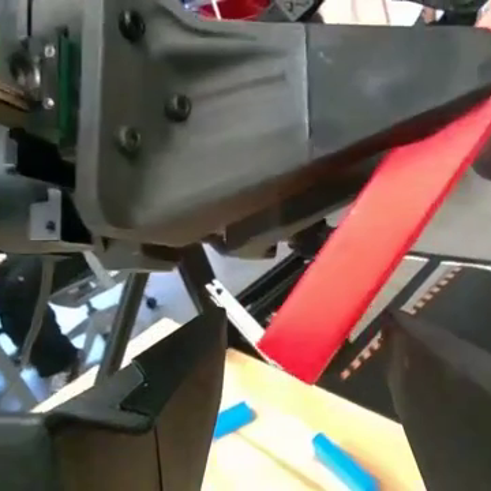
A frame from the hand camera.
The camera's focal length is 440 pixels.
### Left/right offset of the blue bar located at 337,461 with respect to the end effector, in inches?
For the blue bar located at 337,461: 2.2 in right.

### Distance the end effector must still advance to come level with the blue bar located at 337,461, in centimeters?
21.4 cm in the pointing direction.

